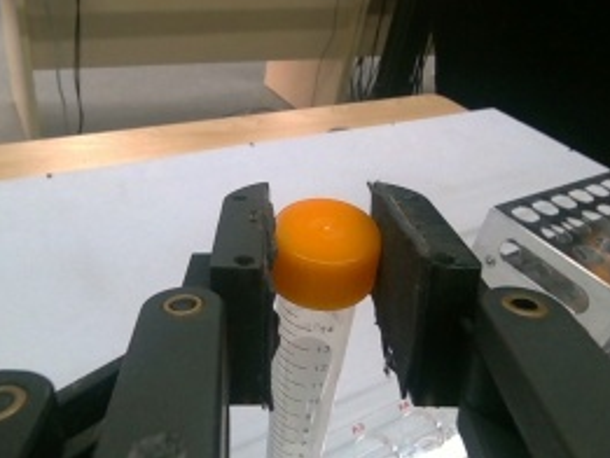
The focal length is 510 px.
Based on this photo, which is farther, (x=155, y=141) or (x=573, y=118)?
(x=573, y=118)

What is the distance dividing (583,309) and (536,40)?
47.58 inches

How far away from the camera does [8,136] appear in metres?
1.72

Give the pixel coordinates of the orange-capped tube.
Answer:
[305, 349]

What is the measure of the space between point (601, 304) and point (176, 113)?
1953 mm

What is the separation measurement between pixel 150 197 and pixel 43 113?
147.7cm

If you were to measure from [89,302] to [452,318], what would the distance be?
28.1 cm

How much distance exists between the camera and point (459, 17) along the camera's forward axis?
1.53 meters

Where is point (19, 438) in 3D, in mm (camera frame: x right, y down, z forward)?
(-29, 21, 50)

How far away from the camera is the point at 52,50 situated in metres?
1.39

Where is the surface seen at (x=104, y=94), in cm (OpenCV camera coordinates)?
(-86.1, -57.5, 209.1)

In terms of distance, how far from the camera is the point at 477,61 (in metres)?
1.51

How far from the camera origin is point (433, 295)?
3.09 inches

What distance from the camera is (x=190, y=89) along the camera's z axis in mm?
2279

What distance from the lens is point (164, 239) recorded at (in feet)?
1.23

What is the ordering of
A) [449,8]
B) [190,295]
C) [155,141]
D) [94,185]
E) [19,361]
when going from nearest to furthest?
1. [190,295]
2. [19,361]
3. [94,185]
4. [155,141]
5. [449,8]

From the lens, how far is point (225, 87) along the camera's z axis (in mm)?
2382

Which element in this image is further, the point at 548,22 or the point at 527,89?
the point at 527,89
